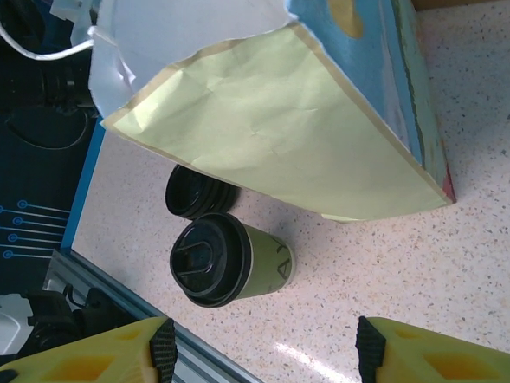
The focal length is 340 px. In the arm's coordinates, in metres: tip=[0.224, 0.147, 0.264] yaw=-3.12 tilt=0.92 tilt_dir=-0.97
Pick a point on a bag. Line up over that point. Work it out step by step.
Bag: pixel (294, 100)
Where the gripper would land: (439, 308)
Error right in the picture ≈ -0.004 m
Error up in the picture ≈ 0.088 m
Picture right, in the arm's axes = (cos(yaw), sin(yaw)) = (cos(-3.12), sin(-3.12)) = (-1.000, -0.022)
Picture up, in the arm's axes = (-sin(yaw), cos(yaw)) = (0.022, -1.000)
Move = error right × picture right + error up × picture up = -0.004 × (-1.000, -0.022) + 0.088 × (0.022, -1.000) = (0.006, -0.088) m
Goal = tip + move = (0.224, 0.147) + (0.006, -0.088) = (0.230, 0.059) m
Distance to move = √(0.006² + (-0.088)²) = 0.088 m
Already lined up (within 0.02 m)? 0.088 ≥ 0.02, so no
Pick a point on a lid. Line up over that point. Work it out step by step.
Lid: pixel (211, 250)
Where the gripper would land: (439, 308)
Error right in the picture ≈ -0.156 m
Error up in the picture ≈ 0.052 m
Picture right, in the arm's axes = (cos(yaw), sin(yaw)) = (cos(-3.12), sin(-3.12)) = (-1.000, -0.022)
Picture up, in the arm's axes = (-sin(yaw), cos(yaw)) = (0.022, -1.000)
Move = error right × picture right + error up × picture up = -0.156 × (-1.000, -0.022) + 0.052 × (0.022, -1.000) = (0.157, -0.049) m
Goal = tip + move = (0.224, 0.147) + (0.157, -0.049) = (0.381, 0.098) m
Distance to move = √(0.157² + (-0.049)²) = 0.164 m
Already lined up (within 0.02 m)? 0.164 ≥ 0.02, so no
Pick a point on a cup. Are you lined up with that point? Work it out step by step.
Cup: pixel (225, 260)
Where the gripper would land: (439, 308)
Error right in the picture ≈ -0.139 m
Error up in the picture ≈ 0.042 m
Picture right, in the arm's axes = (cos(yaw), sin(yaw)) = (cos(-3.12), sin(-3.12)) = (-1.000, -0.022)
Picture up, in the arm's axes = (-sin(yaw), cos(yaw)) = (0.022, -1.000)
Move = error right × picture right + error up × picture up = -0.139 × (-1.000, -0.022) + 0.042 × (0.022, -1.000) = (0.140, -0.039) m
Goal = tip + move = (0.224, 0.147) + (0.140, -0.039) = (0.364, 0.108) m
Distance to move = √(0.140² + (-0.039)²) = 0.145 m
Lined up (within 0.02 m)? 0.145 ≥ 0.02, so no
